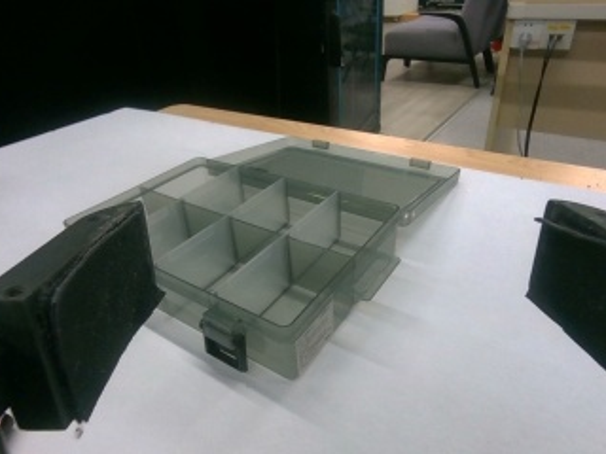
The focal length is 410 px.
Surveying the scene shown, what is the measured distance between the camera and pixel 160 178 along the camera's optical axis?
34.0 centimetres

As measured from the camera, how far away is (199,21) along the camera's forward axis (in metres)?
1.14

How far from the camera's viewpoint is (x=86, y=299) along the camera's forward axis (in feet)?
0.22

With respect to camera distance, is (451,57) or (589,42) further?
(451,57)

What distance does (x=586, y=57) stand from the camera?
1206 millimetres

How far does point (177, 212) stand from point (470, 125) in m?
2.50

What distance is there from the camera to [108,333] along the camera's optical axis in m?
0.07

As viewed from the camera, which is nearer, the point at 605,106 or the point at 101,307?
the point at 101,307

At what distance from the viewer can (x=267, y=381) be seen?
21.5cm

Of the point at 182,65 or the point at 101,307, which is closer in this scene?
the point at 101,307

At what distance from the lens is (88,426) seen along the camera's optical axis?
20.0 centimetres

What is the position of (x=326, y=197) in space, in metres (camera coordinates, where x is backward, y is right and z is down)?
(-0.309, 0.018, -0.022)

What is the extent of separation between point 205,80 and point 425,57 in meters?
2.61

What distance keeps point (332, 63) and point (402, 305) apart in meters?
1.49

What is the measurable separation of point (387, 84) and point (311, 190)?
3460 millimetres

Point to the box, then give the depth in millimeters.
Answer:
(260, 256), 239 millimeters

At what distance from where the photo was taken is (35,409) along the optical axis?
0.201 feet

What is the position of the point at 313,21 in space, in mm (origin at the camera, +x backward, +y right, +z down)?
(-1460, 38, -732)
